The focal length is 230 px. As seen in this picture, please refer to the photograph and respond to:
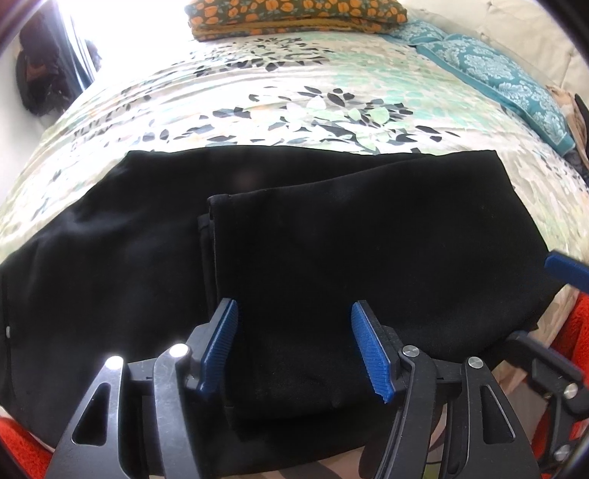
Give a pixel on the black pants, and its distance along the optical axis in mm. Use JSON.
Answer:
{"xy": [333, 240], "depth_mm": 131}

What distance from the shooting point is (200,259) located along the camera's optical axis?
133 millimetres

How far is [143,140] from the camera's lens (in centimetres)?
24.6

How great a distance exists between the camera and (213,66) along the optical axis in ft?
1.37

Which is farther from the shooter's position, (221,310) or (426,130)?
(426,130)

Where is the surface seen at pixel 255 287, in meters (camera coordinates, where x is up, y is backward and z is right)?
(-0.024, -0.116, -0.020)

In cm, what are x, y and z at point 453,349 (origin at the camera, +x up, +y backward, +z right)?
(-5.9, -9.5, 8.6)

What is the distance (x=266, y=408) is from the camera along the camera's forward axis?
0.09m

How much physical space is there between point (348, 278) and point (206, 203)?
0.10 m

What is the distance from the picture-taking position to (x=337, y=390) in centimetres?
9.3

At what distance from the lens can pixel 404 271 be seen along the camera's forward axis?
12.4cm

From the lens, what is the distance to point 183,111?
0.924 feet

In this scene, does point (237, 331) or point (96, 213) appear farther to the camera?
point (96, 213)

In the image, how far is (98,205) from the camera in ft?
0.48

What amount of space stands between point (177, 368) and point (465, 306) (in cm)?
14.7

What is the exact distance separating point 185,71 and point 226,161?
0.49 meters

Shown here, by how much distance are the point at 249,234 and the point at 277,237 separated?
0.052ft

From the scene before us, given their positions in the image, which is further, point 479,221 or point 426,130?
point 426,130
